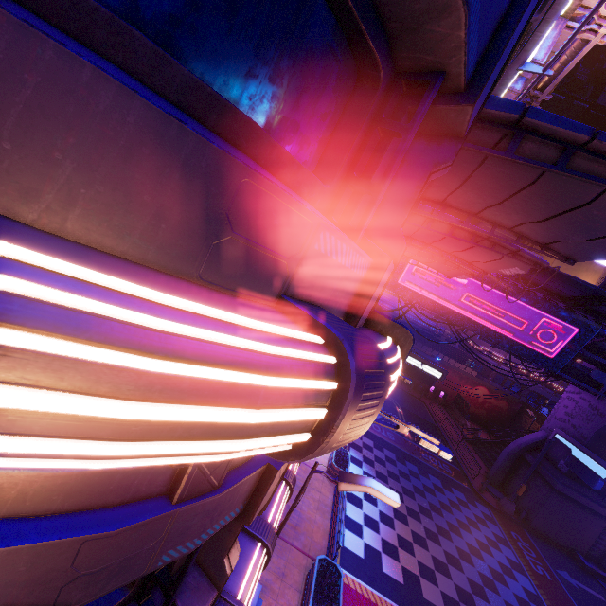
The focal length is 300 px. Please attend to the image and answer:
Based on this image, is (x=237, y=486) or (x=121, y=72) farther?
(x=237, y=486)

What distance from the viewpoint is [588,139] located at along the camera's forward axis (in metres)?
3.73

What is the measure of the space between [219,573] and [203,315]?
449 centimetres

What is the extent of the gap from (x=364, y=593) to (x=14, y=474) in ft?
47.0

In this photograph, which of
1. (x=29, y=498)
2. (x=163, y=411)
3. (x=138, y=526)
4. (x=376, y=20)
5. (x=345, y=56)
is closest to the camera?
(x=163, y=411)

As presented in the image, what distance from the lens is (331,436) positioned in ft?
5.20

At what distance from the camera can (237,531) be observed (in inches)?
153

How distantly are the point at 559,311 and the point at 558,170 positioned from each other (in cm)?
2223

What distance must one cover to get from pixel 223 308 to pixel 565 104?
8646cm

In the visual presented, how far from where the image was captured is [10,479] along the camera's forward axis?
1.66m

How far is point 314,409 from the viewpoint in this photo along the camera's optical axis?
1529 millimetres

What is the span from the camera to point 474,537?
1792cm

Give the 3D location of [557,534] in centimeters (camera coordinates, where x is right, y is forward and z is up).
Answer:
(1818, 2167, -1656)

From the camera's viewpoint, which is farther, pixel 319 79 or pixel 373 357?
pixel 319 79

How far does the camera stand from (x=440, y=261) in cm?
1456

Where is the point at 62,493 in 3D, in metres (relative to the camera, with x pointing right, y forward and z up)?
(-1.45, 1.83, -1.15)

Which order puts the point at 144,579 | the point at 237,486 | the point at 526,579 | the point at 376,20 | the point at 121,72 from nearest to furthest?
the point at 121,72 → the point at 376,20 → the point at 237,486 → the point at 144,579 → the point at 526,579

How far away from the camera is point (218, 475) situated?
2521 mm

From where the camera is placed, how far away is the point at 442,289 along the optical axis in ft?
74.7

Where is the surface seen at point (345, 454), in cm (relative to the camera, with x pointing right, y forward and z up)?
(244, 1755, -880)

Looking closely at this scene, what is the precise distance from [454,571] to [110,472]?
19199mm

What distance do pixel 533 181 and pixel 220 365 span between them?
622 cm

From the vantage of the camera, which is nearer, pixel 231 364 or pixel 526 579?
pixel 231 364
